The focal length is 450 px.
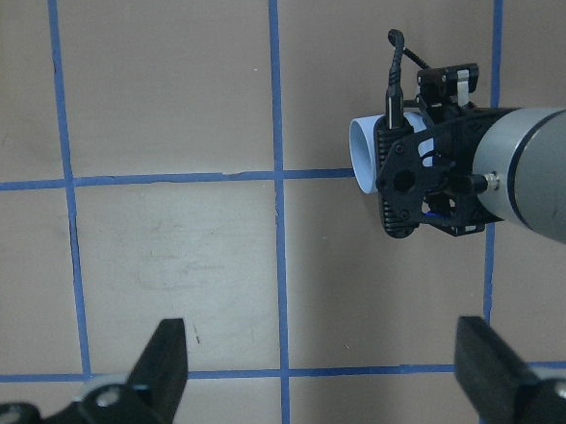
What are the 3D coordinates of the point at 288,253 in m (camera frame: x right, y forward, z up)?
(0.006, 0.509, -0.047)

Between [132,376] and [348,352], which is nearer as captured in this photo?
[132,376]

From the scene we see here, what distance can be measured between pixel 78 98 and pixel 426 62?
0.39 meters

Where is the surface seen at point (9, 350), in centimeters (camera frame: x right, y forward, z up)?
(-32.0, 51.7, -16.2)

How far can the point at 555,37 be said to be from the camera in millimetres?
498

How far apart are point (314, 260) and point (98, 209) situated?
25.1 centimetres

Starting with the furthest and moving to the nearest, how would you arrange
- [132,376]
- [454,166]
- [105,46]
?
1. [105,46]
2. [454,166]
3. [132,376]

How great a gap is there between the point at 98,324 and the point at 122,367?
2.29 inches

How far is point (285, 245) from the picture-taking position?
50.9 cm

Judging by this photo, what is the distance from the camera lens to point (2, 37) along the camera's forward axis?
1.590ft

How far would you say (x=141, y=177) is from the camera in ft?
1.64

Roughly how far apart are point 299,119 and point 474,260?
0.26 metres

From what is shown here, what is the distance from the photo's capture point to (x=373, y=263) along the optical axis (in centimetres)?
51.0

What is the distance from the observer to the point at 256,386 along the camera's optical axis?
51.9 centimetres

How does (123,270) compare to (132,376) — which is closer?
(132,376)

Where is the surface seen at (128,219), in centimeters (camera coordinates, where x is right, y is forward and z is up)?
(-17.5, 50.7, -0.9)

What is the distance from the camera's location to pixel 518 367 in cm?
10.9

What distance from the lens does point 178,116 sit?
49.6 cm

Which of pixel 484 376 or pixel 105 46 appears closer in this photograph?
pixel 484 376

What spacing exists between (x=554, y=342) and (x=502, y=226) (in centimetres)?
15.1

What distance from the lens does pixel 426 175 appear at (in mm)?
293

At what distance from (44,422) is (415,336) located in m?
0.48

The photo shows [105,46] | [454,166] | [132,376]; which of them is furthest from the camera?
[105,46]
